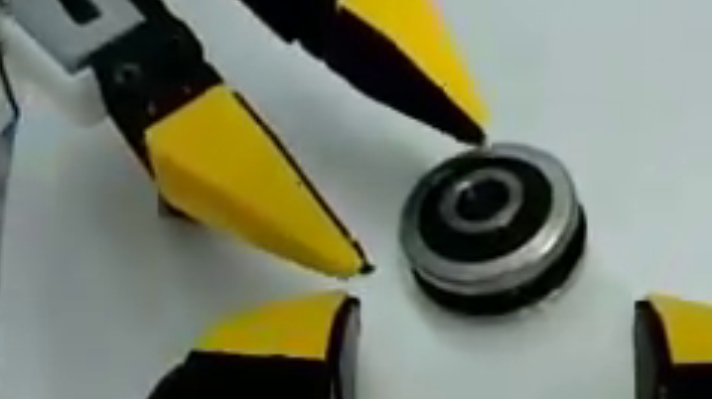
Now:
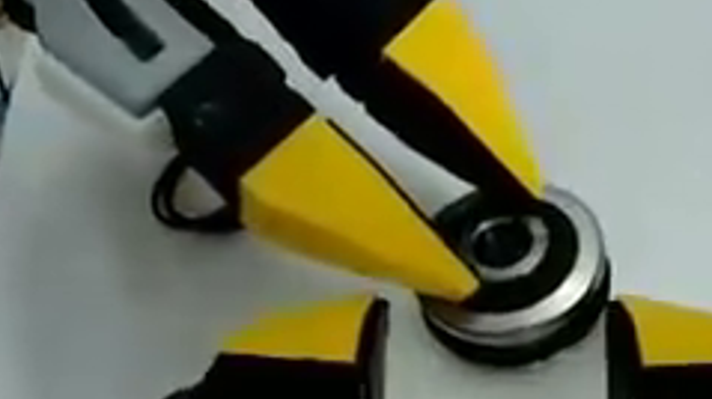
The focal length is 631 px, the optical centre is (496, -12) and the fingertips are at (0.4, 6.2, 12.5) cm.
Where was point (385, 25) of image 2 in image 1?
out of view
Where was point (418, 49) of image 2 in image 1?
[370, 1]
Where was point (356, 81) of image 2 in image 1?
[317, 42]
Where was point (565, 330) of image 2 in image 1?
[543, 276]
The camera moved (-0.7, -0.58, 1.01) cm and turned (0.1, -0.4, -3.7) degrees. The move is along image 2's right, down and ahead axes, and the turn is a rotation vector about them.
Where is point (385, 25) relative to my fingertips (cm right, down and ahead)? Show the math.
Match in image 1: out of view, so can't triangulate
Estimated depth ≈ 13.1 cm
Right of the camera = (x − centre x) × depth / focal length = (385 − 496) × 13.1 / 631 = -2.3 cm
Down from the camera = (y − centre y) × depth / focal length = (25 − (-12)) × 13.1 / 631 = 0.8 cm
Offset = (right, down, depth) − fingertips = (-2.3, 0.8, 13.1) − (0.4, 6.2, 12.5) = (-2.7, -5.4, 0.6) cm
Between the fingers? no
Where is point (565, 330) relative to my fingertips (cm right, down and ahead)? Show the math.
Match in image 1: (543, 276)
Lens distortion: too large to triangulate
Estimated depth ≈ 11.1 cm
Right of the camera ≈ 1.4 cm
Down from the camera ≈ 6.7 cm
Offset = (right, down, depth) − fingertips = (1.4, 6.7, 11.1) − (0.4, 6.2, 12.5) = (1.0, 0.5, -1.4) cm
Between the fingers? yes
